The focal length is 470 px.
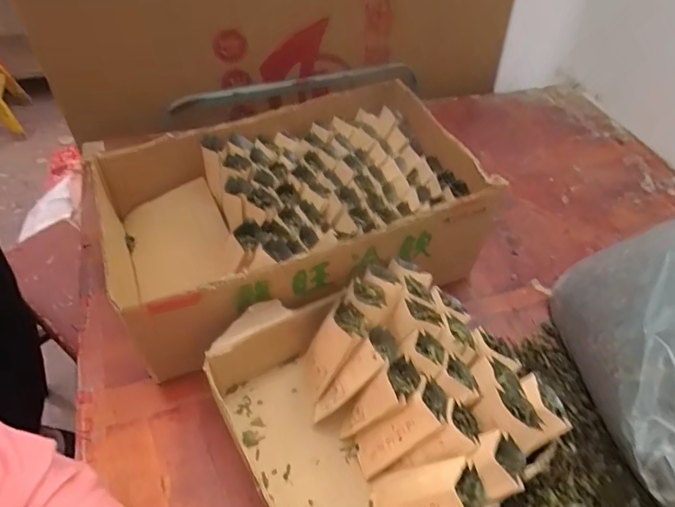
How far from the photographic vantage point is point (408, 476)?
38.7 cm

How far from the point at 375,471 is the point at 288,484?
7.8cm

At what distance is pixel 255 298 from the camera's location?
17.09 inches

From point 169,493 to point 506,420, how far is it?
11.44 inches

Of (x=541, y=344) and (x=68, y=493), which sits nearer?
(x=68, y=493)

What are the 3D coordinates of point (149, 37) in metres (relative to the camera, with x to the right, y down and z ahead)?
(-0.339, -0.389, 0.856)

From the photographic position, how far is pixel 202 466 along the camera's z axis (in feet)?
1.399

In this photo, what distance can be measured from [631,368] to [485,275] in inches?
8.75

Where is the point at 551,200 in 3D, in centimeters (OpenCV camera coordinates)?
(31.3, -7.8, 69.5)

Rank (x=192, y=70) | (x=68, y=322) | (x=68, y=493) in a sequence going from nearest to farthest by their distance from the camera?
(x=68, y=493), (x=68, y=322), (x=192, y=70)

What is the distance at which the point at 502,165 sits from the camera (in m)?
0.730

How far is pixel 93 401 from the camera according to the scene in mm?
462

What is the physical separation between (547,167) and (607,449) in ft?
1.464

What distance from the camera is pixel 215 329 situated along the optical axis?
449 millimetres

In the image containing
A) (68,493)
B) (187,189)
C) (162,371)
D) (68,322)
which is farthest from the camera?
(68,322)

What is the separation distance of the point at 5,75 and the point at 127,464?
80.78 inches

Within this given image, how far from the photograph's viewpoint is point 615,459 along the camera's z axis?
0.415 metres

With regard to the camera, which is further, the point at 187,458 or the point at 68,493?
the point at 187,458

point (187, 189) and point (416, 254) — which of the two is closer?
point (416, 254)

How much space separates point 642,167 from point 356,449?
24.53 inches

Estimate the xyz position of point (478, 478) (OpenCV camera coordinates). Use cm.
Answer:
(10.5, 16.6, 35.1)

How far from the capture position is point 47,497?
0.915ft

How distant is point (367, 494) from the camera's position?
415 mm
